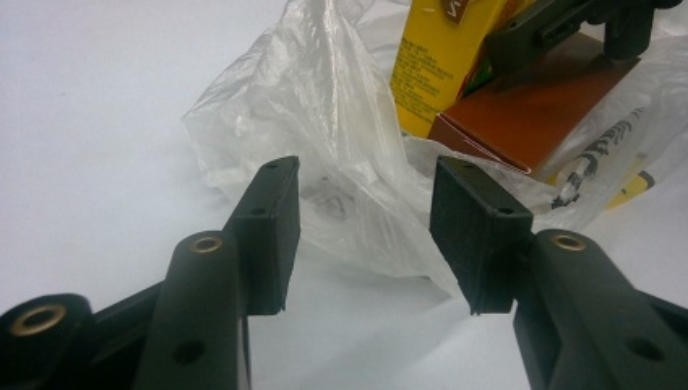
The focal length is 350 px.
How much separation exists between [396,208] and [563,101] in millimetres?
129

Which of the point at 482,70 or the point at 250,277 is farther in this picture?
the point at 482,70

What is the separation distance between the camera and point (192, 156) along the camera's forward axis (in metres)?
0.205

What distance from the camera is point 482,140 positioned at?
16.0cm

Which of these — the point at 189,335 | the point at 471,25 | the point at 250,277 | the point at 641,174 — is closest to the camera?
the point at 189,335

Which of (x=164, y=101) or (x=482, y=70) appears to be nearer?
(x=482, y=70)

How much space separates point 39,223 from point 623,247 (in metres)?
0.311

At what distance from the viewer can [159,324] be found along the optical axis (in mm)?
53

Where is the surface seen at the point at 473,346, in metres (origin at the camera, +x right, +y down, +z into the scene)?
(0.057, 0.066, 0.154)

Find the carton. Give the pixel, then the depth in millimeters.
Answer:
(438,56), 169 millimeters

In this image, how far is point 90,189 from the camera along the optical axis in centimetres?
18.0

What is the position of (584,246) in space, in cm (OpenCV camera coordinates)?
(4.9, 1.0, 7.1)

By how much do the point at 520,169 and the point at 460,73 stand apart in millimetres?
53

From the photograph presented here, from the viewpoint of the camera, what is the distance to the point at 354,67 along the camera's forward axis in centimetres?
14.9

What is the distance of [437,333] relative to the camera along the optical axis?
15.6 cm

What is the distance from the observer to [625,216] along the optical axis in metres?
0.223

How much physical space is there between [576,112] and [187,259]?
201mm

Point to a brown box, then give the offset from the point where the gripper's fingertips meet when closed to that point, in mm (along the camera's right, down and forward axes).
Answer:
(526,114), offset (88, -36, 70)

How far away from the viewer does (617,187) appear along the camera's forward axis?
0.573ft
